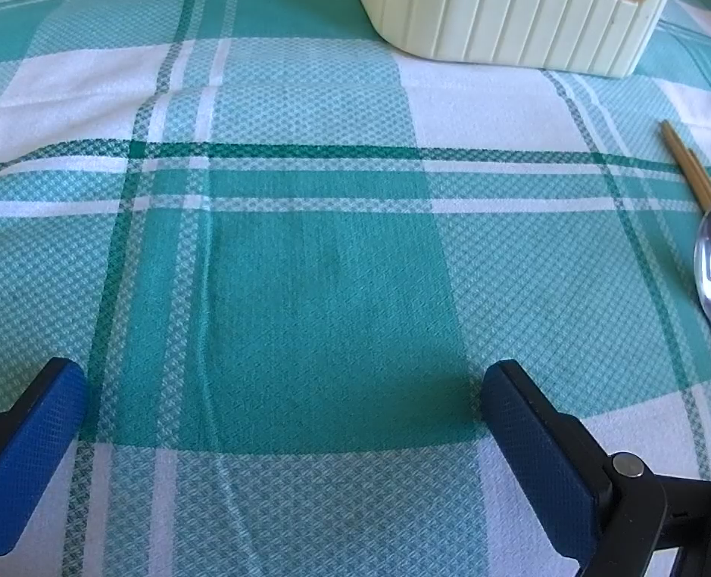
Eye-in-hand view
range to the surface at (x=34, y=71) (centimeters)	15.7
farther item, the surface at (x=198, y=552) vs the surface at (x=463, y=196)	surface at (x=463, y=196)
the surface at (x=214, y=559) depth estimate (centimeters)	8.9
the surface at (x=82, y=454) observed depth (centimeters)	9.4
the surface at (x=171, y=209) camera range (centimeters)	13.1
the surface at (x=297, y=295) depth estimate (centimeters)	12.4
